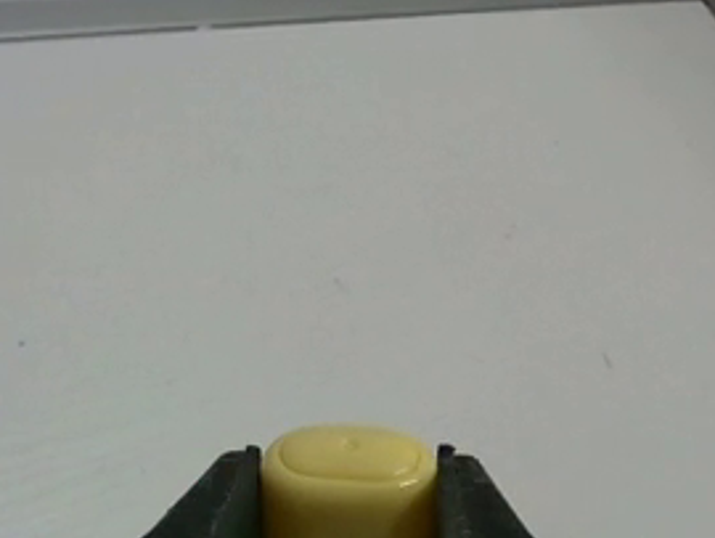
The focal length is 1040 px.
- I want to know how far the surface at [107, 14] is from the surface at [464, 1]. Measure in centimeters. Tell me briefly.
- About 22.6cm, straight-line.
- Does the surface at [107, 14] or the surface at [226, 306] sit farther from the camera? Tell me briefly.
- Probably the surface at [107, 14].
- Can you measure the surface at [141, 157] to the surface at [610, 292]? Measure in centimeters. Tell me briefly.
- Roughly 23.3cm in a straight line.
